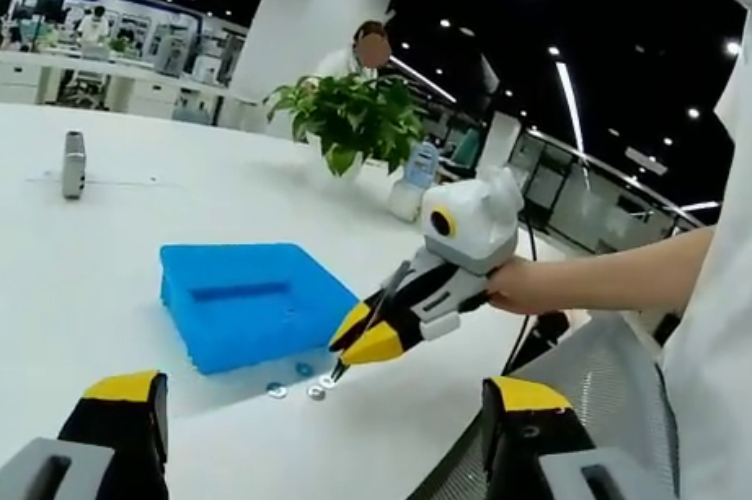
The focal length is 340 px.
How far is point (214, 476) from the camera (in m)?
0.16
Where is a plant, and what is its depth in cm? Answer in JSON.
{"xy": [362, 116], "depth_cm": 72.8}
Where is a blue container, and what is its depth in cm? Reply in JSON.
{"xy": [250, 303], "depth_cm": 34.4}
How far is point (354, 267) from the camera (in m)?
0.52
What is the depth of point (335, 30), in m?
2.83
